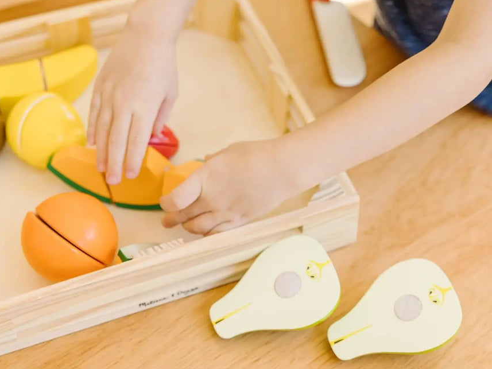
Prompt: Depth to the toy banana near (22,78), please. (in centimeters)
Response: 89.3

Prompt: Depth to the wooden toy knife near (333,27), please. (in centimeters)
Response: 95.5

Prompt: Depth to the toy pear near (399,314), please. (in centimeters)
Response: 74.3

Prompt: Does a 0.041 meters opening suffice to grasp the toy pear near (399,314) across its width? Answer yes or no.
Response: No

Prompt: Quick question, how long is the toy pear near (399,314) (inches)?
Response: 3.5

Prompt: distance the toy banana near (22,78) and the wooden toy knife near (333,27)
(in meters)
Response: 0.266

